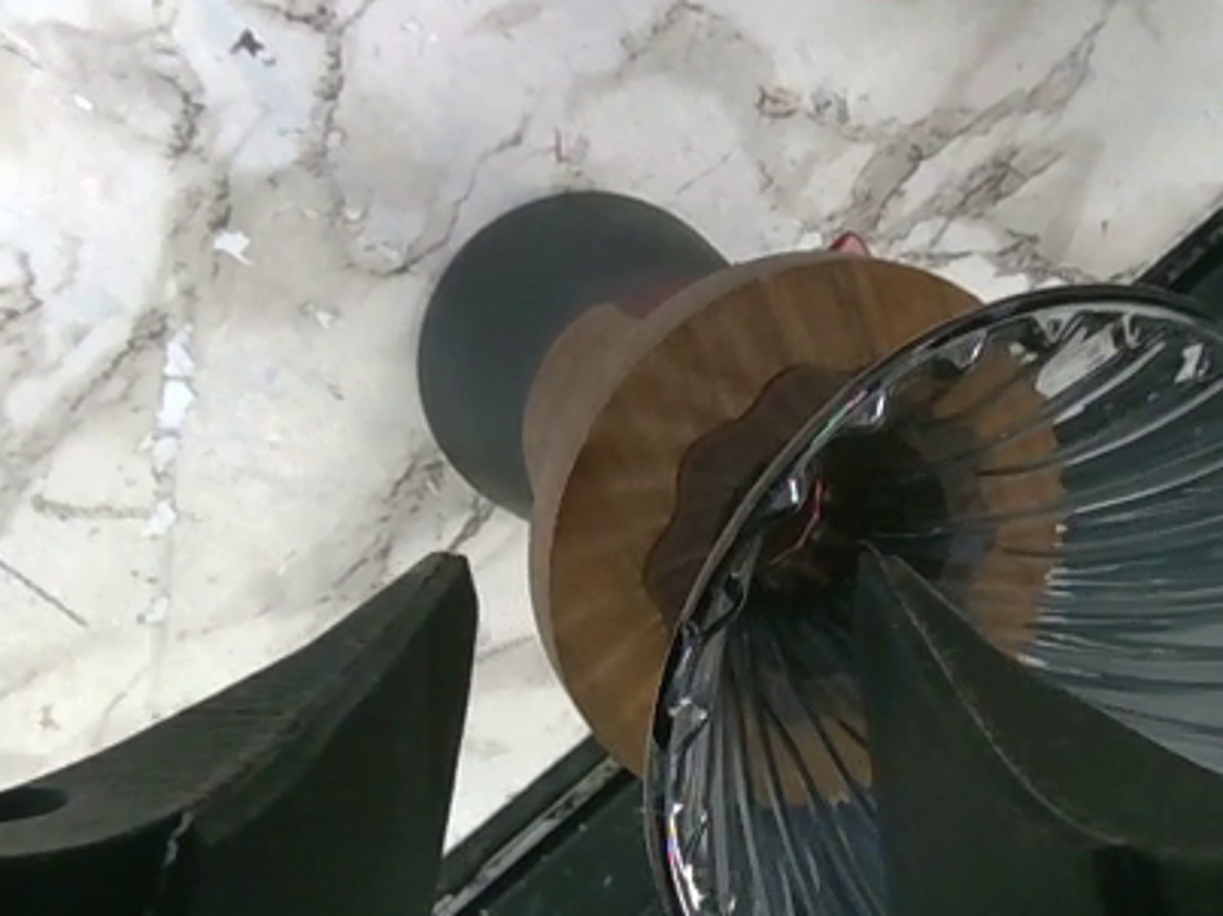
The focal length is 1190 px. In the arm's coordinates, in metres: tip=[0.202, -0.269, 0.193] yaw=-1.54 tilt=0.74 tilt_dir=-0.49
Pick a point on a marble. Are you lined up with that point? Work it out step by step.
Marble: pixel (168, 13)
Where the gripper would land if lowered vertically: (666, 580)
Offset right in the picture ≈ -0.049 m
Offset up in the picture ≈ 0.081 m
Picture right, in the arm's axes = (cos(yaw), sin(yaw)) = (cos(-1.54), sin(-1.54)) = (0.031, -1.000)
Picture up, in the arm's axes = (-sin(yaw), cos(yaw)) = (1.000, 0.031)
Move = offset right * picture right + offset up * picture up = -0.049 * (0.031, -1.000) + 0.081 * (1.000, 0.031) = (0.079, 0.052) m
Target = tip + move = (0.202, -0.269) + (0.079, 0.052) = (0.281, -0.217) m
Length of the move = sqrt(0.079^2 + 0.052^2) = 0.095 m
Lined up (within 0.02 m)? 0.095 >= 0.02, so no
